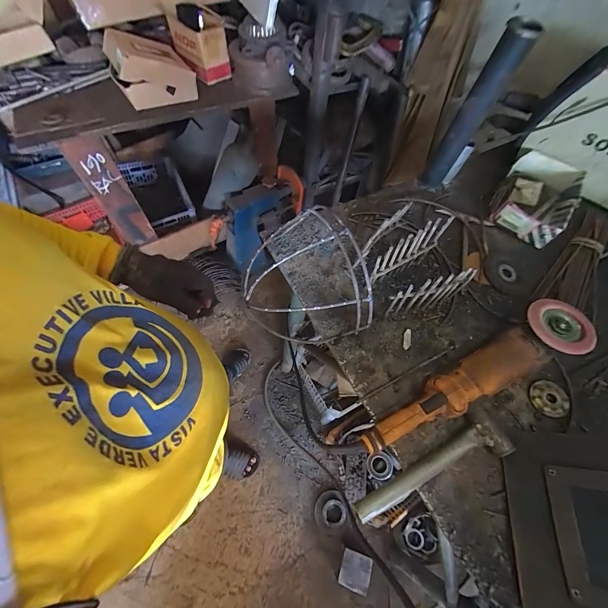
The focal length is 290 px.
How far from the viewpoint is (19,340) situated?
0.185 meters

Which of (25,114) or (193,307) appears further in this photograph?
(25,114)

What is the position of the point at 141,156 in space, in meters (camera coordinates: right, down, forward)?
(-0.932, -0.844, 1.638)

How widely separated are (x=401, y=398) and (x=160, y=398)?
34.6cm

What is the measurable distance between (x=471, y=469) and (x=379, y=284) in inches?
12.45

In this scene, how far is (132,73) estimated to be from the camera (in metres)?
0.816

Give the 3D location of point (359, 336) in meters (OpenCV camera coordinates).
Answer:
(0.096, 0.056, 0.489)

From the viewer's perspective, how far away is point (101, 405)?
219mm

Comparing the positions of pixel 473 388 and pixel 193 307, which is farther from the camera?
pixel 193 307

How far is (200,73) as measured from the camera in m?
1.013

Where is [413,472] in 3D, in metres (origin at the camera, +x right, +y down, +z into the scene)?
(0.146, 0.225, 0.381)

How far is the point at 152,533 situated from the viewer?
0.253m

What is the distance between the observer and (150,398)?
261mm

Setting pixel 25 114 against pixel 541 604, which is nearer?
pixel 541 604

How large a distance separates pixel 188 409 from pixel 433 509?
345 millimetres

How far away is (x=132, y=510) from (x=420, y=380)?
40.9cm

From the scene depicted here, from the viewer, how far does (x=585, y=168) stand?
0.644 meters

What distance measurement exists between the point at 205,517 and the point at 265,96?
1532mm

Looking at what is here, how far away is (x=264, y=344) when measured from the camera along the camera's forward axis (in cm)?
139.4

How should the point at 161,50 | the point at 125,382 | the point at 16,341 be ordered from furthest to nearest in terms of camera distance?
the point at 161,50, the point at 125,382, the point at 16,341

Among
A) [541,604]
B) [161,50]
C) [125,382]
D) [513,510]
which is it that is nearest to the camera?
[125,382]

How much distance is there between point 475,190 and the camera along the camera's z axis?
69.3 cm

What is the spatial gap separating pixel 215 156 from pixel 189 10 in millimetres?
618
